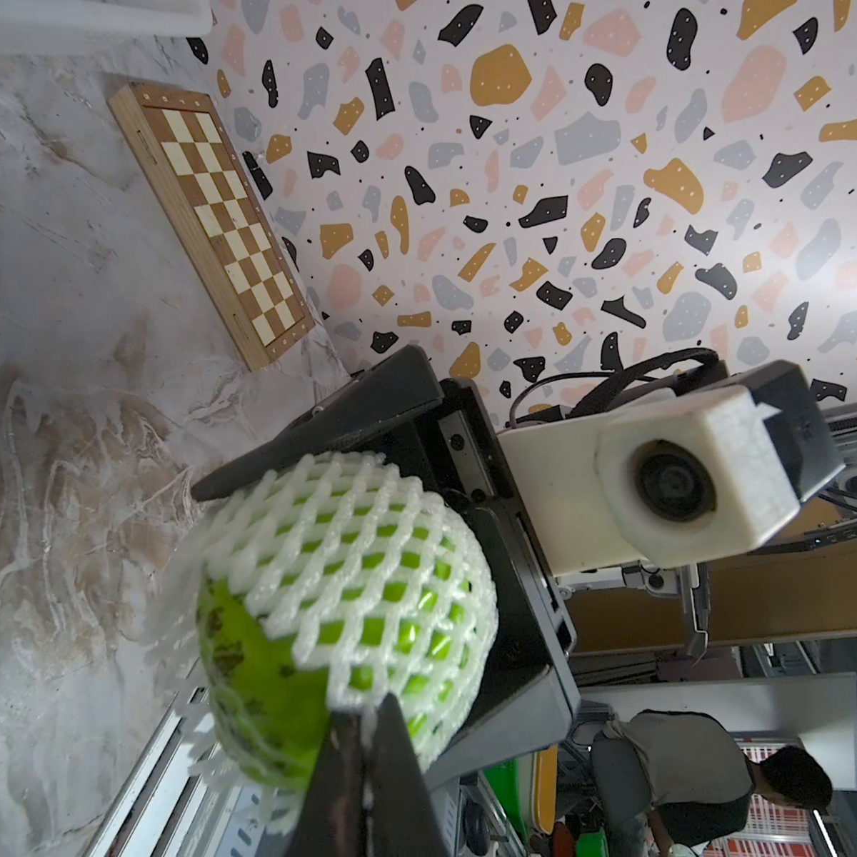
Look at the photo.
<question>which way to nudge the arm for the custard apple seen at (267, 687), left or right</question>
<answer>left</answer>
